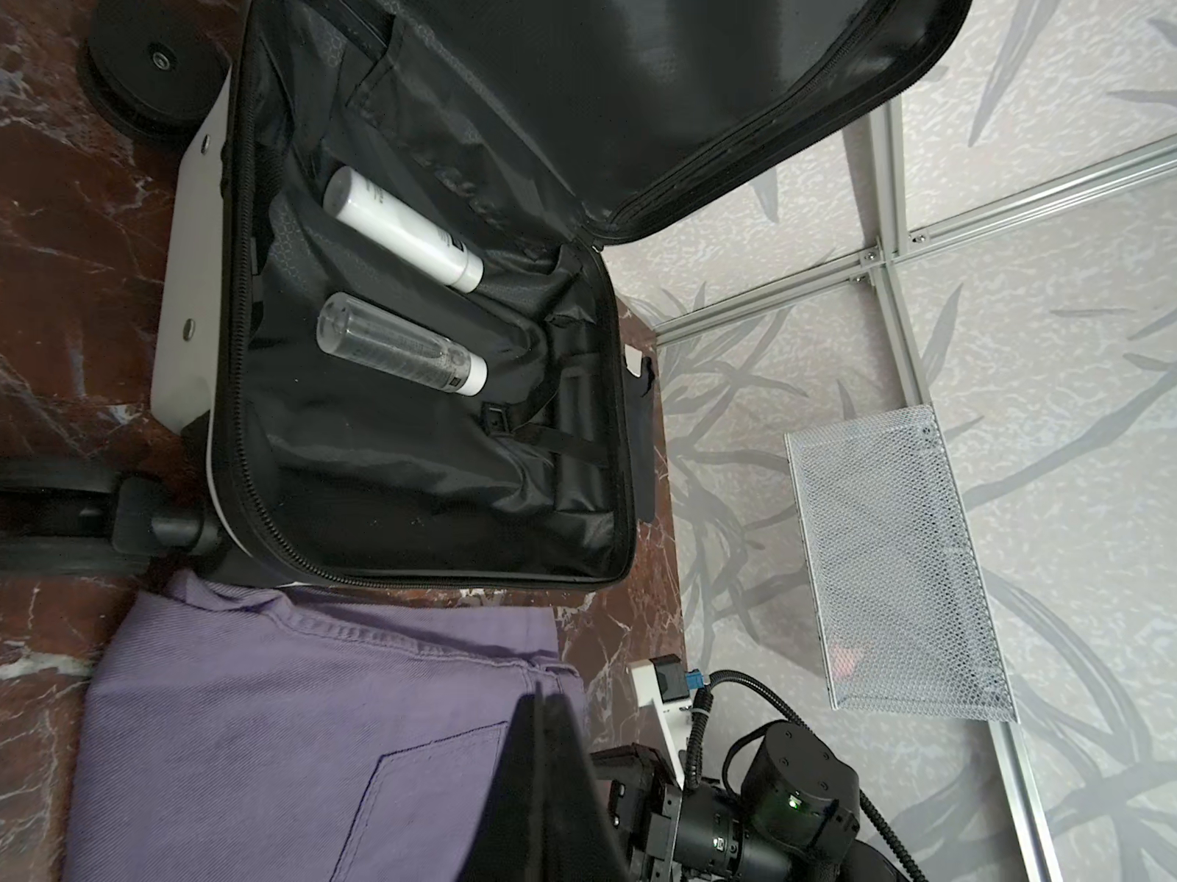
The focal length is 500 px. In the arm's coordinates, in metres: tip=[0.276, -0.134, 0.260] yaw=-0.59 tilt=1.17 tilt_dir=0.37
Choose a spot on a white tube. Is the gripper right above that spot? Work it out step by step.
White tube: at (358, 203)
Spot straight below the gripper: (115, 689)
Error right in the image ≈ 0.057 m
Error up in the image ≈ 0.296 m
Image right, in the arm's axes = (cos(yaw), sin(yaw)) = (cos(-0.59), sin(-0.59)) = (0.831, -0.556)
Image up, in the arm's axes = (-sin(yaw), cos(yaw)) = (0.556, 0.831)
Move = error right * image right + error up * image up = 0.057 * (0.831, -0.556) + 0.296 * (0.556, 0.831) = (0.212, 0.214) m
New position = tip + move = (0.276, -0.134) + (0.212, 0.214) = (0.488, 0.080) m
Distance to move = sqrt(0.212^2 + 0.214^2) = 0.301 m
Lined up (within 0.02 m)? 0.301 >= 0.02, so no
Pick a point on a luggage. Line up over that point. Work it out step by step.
Luggage: at (555, 126)
Spot straight below the gripper: (115, 689)
Error right in the image ≈ 0.161 m
Error up in the image ≈ 0.399 m
Image right, in the arm's axes = (cos(yaw), sin(yaw)) = (cos(-0.59), sin(-0.59)) = (0.831, -0.556)
Image up, in the arm's axes = (-sin(yaw), cos(yaw)) = (0.556, 0.831)
Move = error right * image right + error up * image up = 0.161 * (0.831, -0.556) + 0.399 * (0.556, 0.831) = (0.356, 0.242) m
New position = tip + move = (0.276, -0.134) + (0.356, 0.242) = (0.632, 0.108) m
Distance to move = sqrt(0.356^2 + 0.242^2) = 0.430 m
Already lined up (within 0.02 m)? 0.430 >= 0.02, so no
